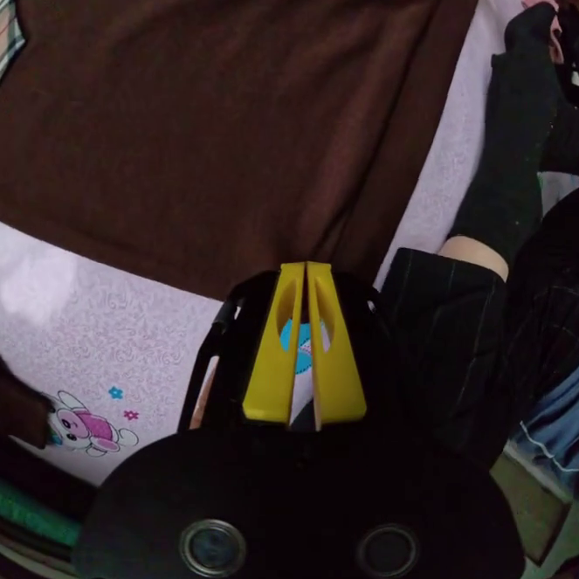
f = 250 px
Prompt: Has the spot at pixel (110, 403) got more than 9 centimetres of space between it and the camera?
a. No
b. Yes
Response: b.

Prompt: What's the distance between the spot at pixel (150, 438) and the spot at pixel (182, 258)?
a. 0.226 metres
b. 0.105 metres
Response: a.

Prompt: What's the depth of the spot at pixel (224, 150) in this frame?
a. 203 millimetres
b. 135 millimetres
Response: b.

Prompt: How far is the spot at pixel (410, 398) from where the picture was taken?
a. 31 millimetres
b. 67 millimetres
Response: b.

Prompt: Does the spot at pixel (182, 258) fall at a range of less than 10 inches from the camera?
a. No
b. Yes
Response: b.

